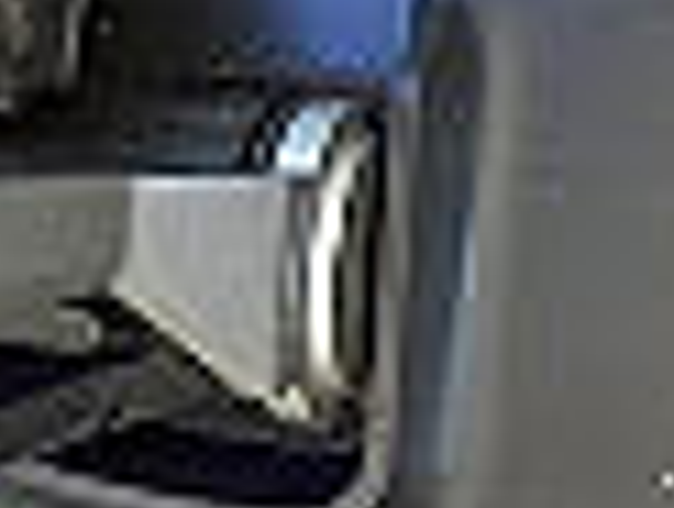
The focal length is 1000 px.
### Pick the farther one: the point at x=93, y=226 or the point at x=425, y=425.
the point at x=425, y=425

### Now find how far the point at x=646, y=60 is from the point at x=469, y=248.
9.7 centimeters

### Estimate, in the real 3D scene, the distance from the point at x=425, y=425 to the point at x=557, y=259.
8.0 centimeters

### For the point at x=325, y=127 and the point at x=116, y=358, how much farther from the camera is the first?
5.2 centimeters

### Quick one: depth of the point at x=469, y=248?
37.8 centimeters

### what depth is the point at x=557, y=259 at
37.5 centimeters

